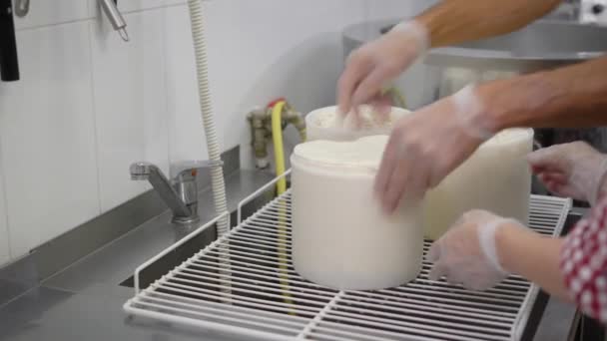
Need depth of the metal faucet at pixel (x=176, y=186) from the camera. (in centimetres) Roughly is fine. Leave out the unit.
217
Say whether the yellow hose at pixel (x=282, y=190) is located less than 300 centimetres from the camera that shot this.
Yes.
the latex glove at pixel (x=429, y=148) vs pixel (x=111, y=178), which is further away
pixel (x=111, y=178)
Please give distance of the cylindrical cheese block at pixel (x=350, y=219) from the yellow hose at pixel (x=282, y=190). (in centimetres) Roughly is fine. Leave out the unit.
56
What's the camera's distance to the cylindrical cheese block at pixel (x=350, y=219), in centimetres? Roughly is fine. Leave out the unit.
175
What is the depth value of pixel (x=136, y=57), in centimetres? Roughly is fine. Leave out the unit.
207
